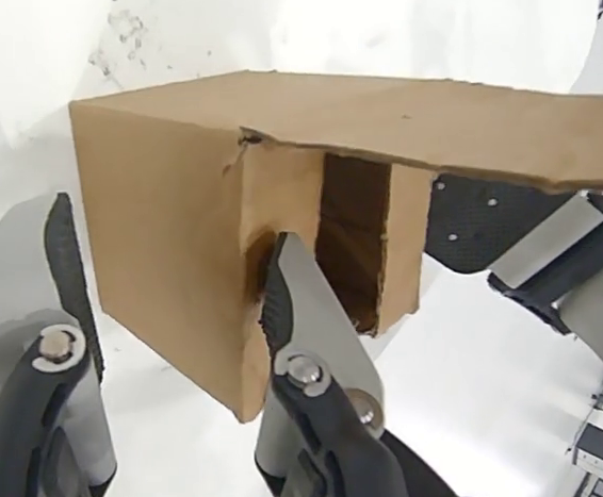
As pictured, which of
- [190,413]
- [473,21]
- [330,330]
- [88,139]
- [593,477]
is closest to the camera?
[330,330]

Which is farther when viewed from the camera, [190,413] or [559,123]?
[190,413]

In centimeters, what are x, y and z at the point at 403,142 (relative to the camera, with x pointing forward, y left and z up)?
(10.0, -1.8, 2.0)

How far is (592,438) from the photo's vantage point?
6485mm

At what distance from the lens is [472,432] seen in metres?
3.521

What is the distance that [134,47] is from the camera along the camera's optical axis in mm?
160

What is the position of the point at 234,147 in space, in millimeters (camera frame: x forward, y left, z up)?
(115, 15, 23)

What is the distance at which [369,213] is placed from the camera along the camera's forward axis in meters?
0.149

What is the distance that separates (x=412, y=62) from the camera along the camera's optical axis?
0.293 m

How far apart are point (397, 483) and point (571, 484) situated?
26.342 ft

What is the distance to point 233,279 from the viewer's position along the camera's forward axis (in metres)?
0.133

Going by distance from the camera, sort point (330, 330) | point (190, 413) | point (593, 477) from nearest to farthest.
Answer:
1. point (330, 330)
2. point (190, 413)
3. point (593, 477)

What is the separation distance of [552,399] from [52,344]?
17.901 feet

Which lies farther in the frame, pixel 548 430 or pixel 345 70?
pixel 548 430

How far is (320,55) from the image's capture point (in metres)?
0.233

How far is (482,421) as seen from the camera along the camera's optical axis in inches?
141.01

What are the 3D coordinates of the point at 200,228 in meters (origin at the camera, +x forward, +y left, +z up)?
(0.134, 0.026, 0.005)

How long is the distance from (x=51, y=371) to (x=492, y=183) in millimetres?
172

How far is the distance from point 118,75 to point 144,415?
14.6 cm

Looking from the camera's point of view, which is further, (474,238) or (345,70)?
(345,70)

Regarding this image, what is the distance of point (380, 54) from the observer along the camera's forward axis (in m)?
0.269

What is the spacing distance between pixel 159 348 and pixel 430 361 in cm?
257.4

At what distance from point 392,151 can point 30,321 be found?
74 millimetres
